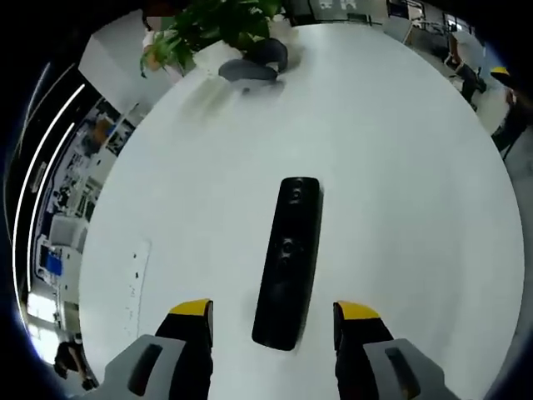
In this photo, the way the long black remote control located at (288, 261) must go, left or right, to reach the flat white strip located at (133, 280) is left.
Camera depth of the long black remote control located at (288, 261) relative to the flat white strip located at (133, 280): closer.
